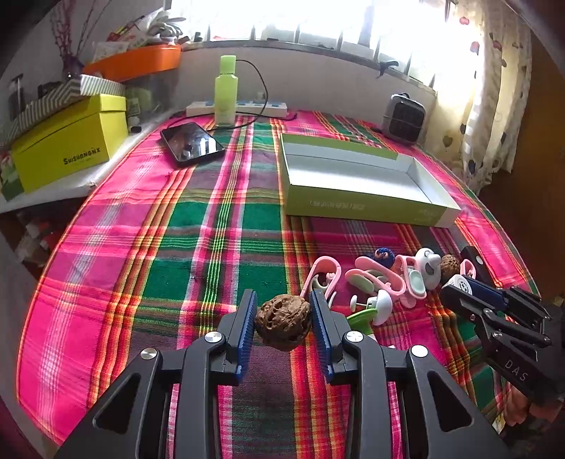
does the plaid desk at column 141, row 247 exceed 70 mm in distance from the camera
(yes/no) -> Yes.
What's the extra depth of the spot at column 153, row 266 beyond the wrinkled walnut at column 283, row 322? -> I'd say 64 mm.
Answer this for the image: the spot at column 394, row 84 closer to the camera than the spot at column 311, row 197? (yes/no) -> No.
